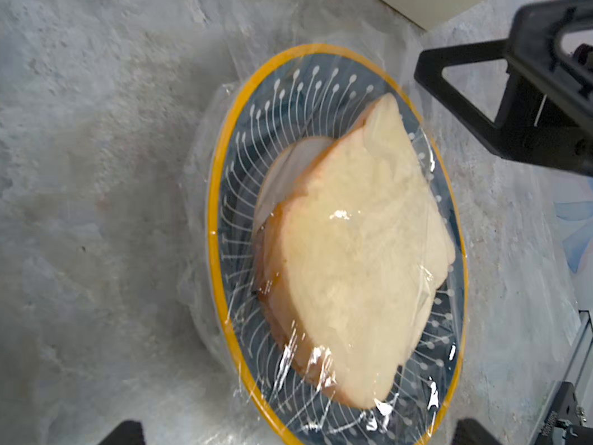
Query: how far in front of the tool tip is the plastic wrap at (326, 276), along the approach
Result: 7.0cm.
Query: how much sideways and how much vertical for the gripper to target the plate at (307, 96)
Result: Right: 0.3cm; up: 5.4cm.
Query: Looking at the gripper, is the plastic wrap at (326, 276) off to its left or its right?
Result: Right.
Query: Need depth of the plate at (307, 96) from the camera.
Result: 19.2cm.
